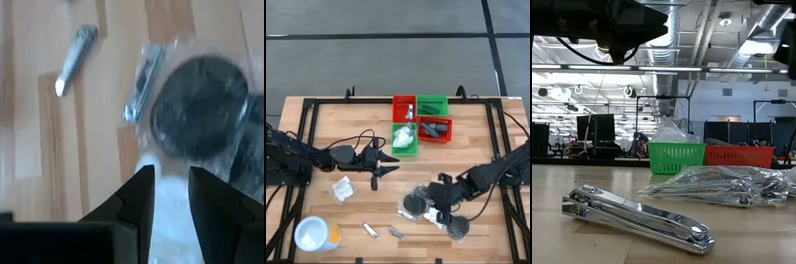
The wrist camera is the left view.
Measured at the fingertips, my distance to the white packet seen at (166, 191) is 84 mm.
